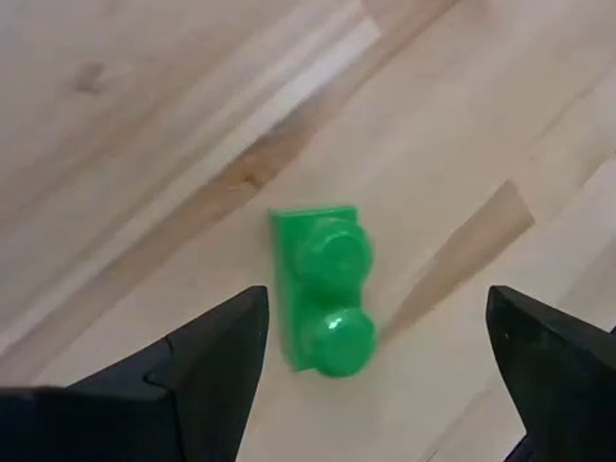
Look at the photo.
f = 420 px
Question: Tell me the distance between the camera and the lone green two-stud block located at (322,291). Report lengths in centimetres. Answer in a sentence.
Answer: The camera is separated from the lone green two-stud block located at (322,291) by 15.6 cm.

Question: Estimate how far the spot at (27,271) lies from the spot at (309,36) in the physical scene. Report lengths in centimetres. Answer in a sentence.
Answer: distance from the spot at (309,36) to the spot at (27,271) is roughly 13.7 cm

Question: From where the camera is, is the spot at (158,104) the more distant one compared to the spot at (503,21)? Yes or no?
Answer: no

Question: quick q: the spot at (404,205) under 40 cm from the cam? Yes or no?
Answer: yes

Question: Estimate the distance from the camera to the spot at (557,130). Report lengths in centimetres. Answer in a sentence.
Answer: From where the picture was taken, the spot at (557,130) is about 21.3 cm away.

Question: The spot at (557,130) and the lone green two-stud block located at (322,291): distance? Report lengths in centimetres. Answer in a sentence.
Answer: From the spot at (557,130) to the lone green two-stud block located at (322,291) it is 16.1 cm.

